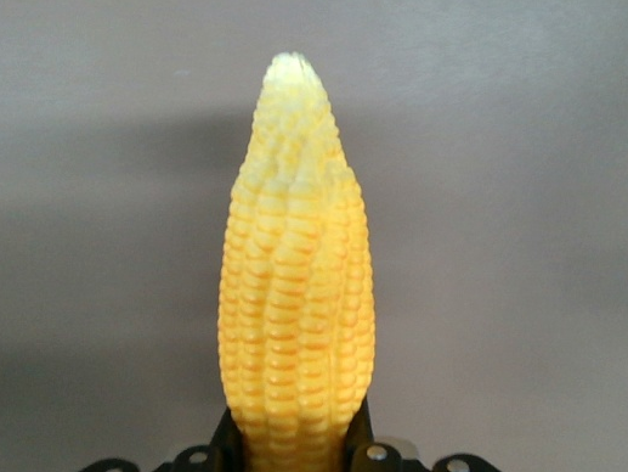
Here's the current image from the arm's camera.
At what distance from the camera does the corn located at <295, 302> appear (centimetres)? Return JSON.
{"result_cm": 11.3}
How far from the spot at <286, 252> is the corn located at <295, 302> (centimetres)? Return JSON.
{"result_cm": 1.2}
Work out how far the spot at <39, 296> is from the spot at <35, 151>. In centimetres, please. Return JSON.
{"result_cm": 9.1}
What's the camera's distance to the spot at <39, 296> (centimetres)? Return JSON.
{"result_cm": 29.9}
Please report the distance between the lens and the spot at <30, 439>. In centimetres, please. Return JSON.
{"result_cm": 33.4}
From the camera's point of view, how much farther is the spot at <35, 151> than the spot at <286, 252> (centimetres)? Return JSON.
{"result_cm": 15.9}
what is distance of the spot at <227, 296> to the camera
In centimetres, please. Return JSON.
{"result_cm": 12.3}
Depth to the spot at <150, 354>, please. In centimetres, please. Return JSON.
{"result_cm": 30.5}
